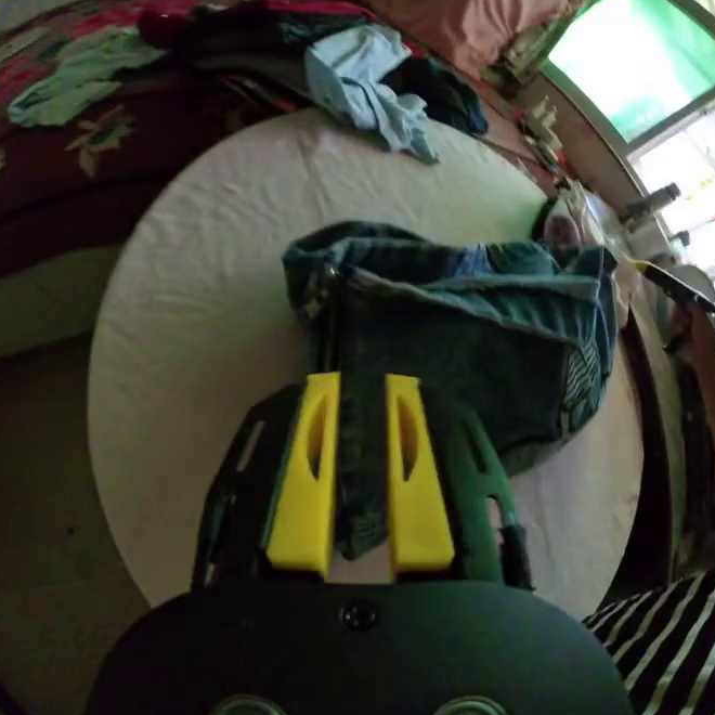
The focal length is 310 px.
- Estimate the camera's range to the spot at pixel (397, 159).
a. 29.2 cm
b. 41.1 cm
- b.
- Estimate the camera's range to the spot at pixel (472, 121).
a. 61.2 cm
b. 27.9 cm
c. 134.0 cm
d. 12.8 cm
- a.
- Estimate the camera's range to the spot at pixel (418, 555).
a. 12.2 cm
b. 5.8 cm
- b.
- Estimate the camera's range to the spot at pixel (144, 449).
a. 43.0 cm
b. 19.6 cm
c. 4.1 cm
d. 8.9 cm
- b.
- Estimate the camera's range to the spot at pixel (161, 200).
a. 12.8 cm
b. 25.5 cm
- b.
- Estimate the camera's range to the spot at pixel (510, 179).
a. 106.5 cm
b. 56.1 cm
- b.
